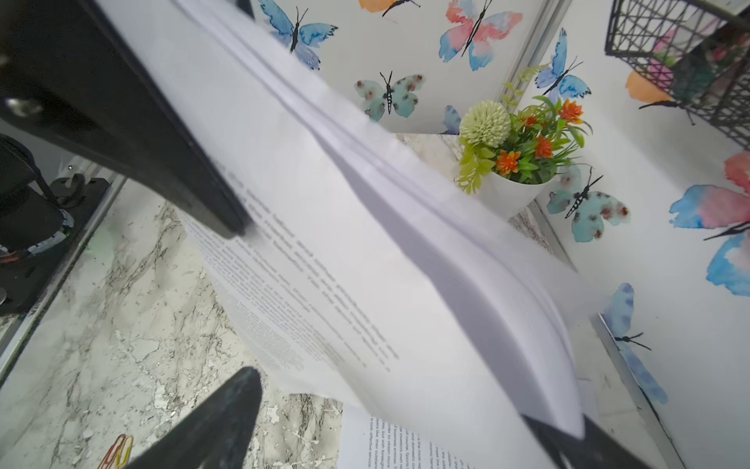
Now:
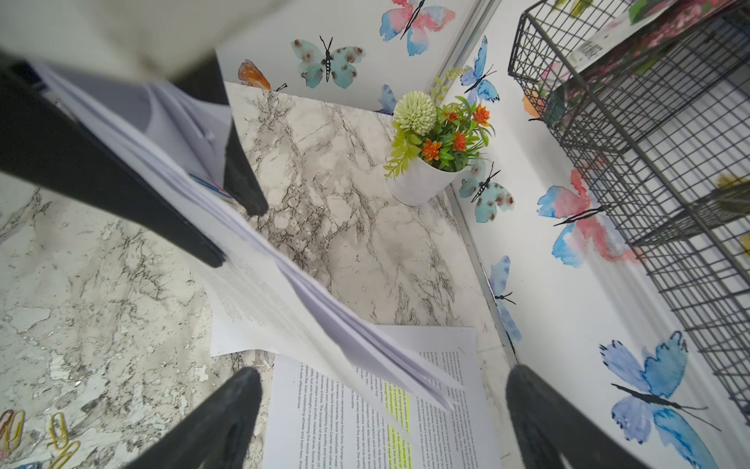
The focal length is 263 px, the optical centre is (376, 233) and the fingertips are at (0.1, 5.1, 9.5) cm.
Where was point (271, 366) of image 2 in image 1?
[340, 412]
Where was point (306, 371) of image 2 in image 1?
[377, 422]
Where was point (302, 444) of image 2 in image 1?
out of view
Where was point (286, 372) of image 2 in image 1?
[356, 422]
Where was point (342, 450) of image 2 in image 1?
out of view
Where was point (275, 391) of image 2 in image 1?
[344, 444]
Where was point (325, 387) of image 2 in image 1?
[399, 444]
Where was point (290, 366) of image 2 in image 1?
[360, 416]
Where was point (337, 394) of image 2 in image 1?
[413, 456]
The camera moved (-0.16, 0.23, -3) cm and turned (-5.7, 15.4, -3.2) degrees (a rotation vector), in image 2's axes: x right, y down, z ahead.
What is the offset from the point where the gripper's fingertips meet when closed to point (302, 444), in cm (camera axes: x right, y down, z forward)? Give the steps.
Match in image 1: out of view, so can't triangulate
Depth by eye ≈ 28.4 cm
Right of the camera ≈ -8.1 cm
Down from the camera ≈ 21.4 cm
From the fingertips = (right, down, depth) - fingertips = (-8.1, 21.4, 28.4) - (0.1, 5.1, 9.5) = (-8.2, 16.3, 18.9) cm
Between the fingers? no
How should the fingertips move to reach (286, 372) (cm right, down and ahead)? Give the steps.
Match in image 1: (356, 422)
Lens distortion: small, but non-square pixels can throw off triangulation
Depth by eye ≈ 31.0 cm
Right of the camera ≈ -10.7 cm
Down from the camera ≈ 15.4 cm
From the fingertips = (right, down, depth) - fingertips = (-10.7, 15.4, 31.0) - (0.1, 5.1, 9.5) = (-10.8, 10.3, 21.5) cm
Between the fingers? no
